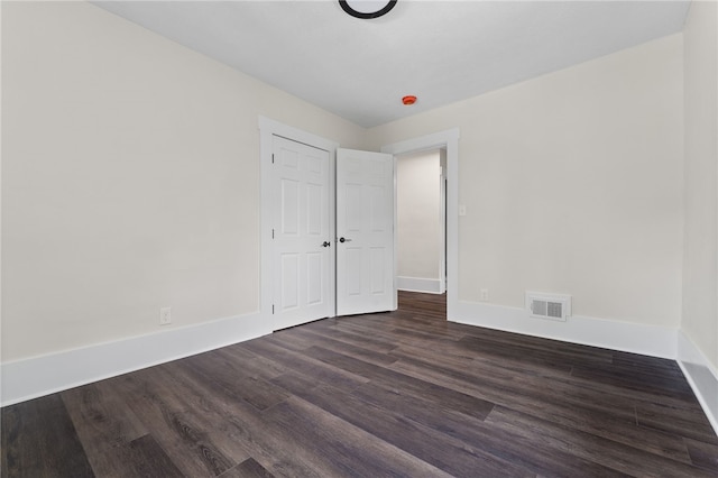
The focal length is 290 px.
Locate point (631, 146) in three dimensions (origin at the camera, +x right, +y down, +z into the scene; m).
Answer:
(2.28, -0.77, 2.47)

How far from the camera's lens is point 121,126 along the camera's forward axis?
2.13m

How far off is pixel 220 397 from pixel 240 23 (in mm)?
2587

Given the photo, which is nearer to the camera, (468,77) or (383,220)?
(468,77)

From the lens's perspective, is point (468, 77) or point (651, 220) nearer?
point (651, 220)

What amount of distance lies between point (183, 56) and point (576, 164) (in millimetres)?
3575

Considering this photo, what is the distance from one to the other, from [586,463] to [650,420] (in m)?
0.63

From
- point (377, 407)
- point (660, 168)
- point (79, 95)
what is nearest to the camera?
point (377, 407)

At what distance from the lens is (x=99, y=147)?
204 cm

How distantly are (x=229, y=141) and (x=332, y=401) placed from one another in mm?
2367

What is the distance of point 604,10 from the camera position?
6.71 ft

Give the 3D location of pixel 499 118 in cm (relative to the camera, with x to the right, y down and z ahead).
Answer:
(150, -129, 314)

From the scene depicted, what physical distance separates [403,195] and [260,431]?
485 cm

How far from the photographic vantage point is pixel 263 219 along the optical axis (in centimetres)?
299

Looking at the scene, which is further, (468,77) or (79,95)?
(468,77)

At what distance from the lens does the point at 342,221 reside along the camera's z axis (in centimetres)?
372

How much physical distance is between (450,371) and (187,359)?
80.1 inches

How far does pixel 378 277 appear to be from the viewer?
12.9ft

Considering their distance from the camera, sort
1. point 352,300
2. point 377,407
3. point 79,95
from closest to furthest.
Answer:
point 377,407 < point 79,95 < point 352,300

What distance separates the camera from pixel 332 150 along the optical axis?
148 inches

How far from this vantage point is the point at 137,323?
86.4 inches

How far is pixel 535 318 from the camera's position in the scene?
289cm

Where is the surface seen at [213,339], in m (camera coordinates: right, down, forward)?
(-1.28, 0.88, 2.60)
